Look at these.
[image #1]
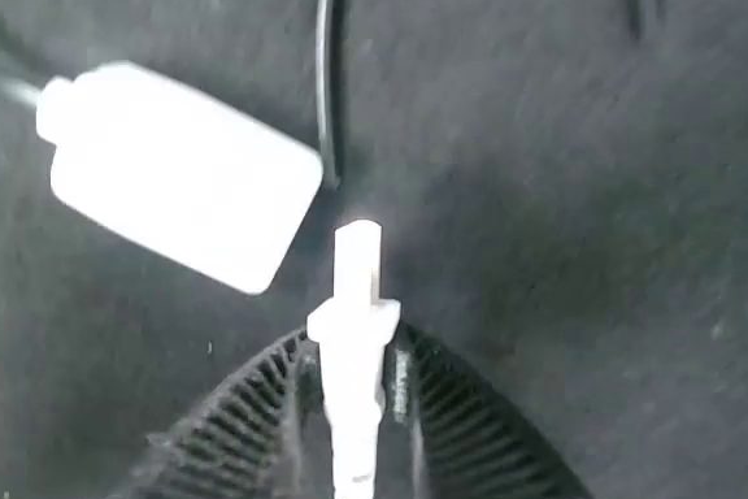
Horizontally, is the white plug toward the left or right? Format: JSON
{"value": "left"}
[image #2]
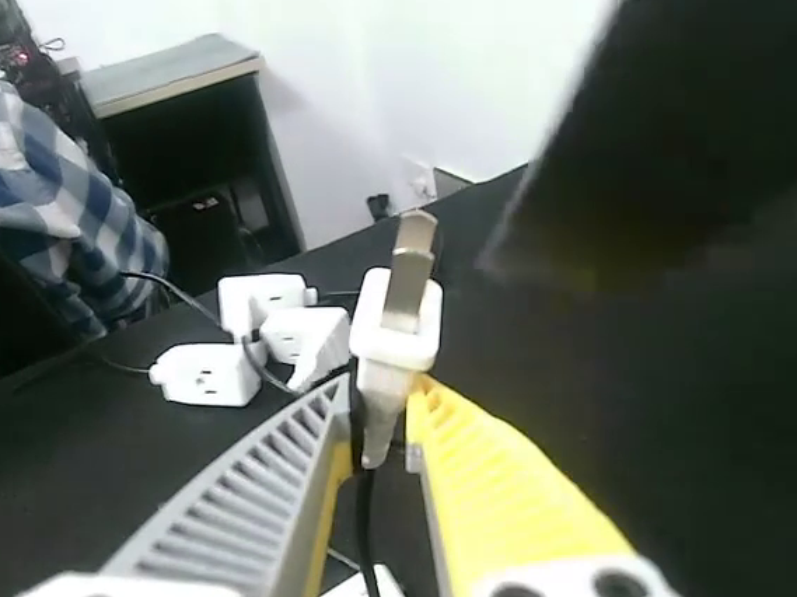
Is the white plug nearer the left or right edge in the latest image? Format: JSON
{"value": "left"}
